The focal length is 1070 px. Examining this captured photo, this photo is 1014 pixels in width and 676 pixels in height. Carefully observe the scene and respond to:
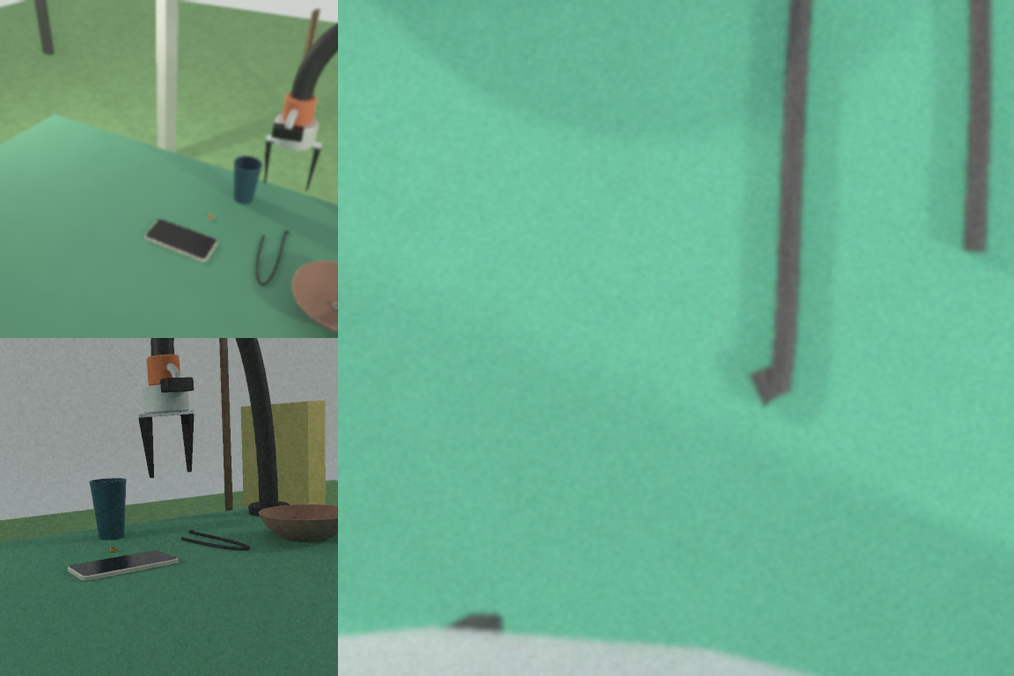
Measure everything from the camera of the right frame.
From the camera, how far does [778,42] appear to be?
256 millimetres

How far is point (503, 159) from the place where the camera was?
10.75 inches

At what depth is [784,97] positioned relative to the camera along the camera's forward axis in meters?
0.252

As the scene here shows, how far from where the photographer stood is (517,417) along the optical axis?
27.6cm

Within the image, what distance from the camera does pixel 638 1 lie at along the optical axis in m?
0.263

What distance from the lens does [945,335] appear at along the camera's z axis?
0.821 feet
